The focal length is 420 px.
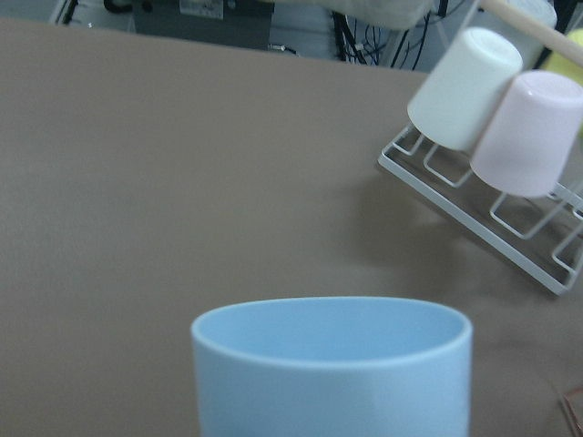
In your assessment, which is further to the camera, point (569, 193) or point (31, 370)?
point (569, 193)

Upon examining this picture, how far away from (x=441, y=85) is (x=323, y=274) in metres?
0.198

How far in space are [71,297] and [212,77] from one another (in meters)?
0.307

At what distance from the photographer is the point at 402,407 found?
0.464 ft

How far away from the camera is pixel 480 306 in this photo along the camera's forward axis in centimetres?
39.8

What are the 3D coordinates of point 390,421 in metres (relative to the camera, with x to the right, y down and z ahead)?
(0.032, 0.066, 0.139)

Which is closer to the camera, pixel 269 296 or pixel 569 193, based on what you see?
pixel 269 296

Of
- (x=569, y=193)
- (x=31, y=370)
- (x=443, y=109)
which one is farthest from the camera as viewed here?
(x=569, y=193)

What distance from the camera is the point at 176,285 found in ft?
1.195

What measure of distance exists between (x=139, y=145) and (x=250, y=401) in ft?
1.211

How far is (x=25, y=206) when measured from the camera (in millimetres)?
384

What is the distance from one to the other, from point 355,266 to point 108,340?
0.221 metres

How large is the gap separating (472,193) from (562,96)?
170 mm

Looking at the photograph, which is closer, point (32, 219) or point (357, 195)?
point (32, 219)

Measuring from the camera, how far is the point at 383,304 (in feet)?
0.740

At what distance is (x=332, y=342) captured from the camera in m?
0.198

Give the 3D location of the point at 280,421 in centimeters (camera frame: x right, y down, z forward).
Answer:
(-0.4, 6.2, 13.0)

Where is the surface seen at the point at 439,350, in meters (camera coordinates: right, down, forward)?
(0.071, 0.062, 0.204)

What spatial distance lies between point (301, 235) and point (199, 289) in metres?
0.109

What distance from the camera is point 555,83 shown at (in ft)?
1.071

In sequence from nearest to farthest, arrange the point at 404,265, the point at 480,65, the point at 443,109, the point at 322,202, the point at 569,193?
the point at 480,65 < the point at 443,109 < the point at 404,265 < the point at 322,202 < the point at 569,193

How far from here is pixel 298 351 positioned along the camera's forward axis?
0.195 metres

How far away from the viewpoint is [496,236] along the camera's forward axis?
444 mm
